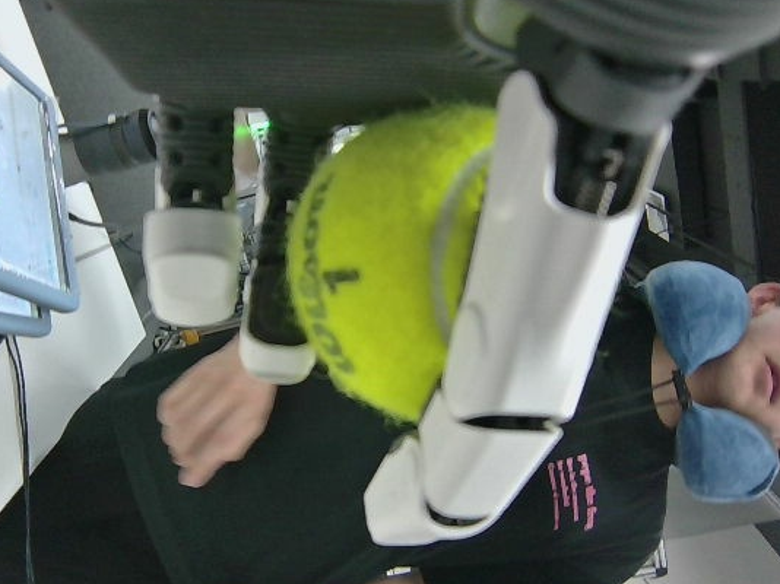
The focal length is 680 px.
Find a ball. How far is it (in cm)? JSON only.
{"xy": [392, 267], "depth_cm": 9.9}
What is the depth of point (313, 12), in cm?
8.0
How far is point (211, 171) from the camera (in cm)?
13.6
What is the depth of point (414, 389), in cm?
10.6
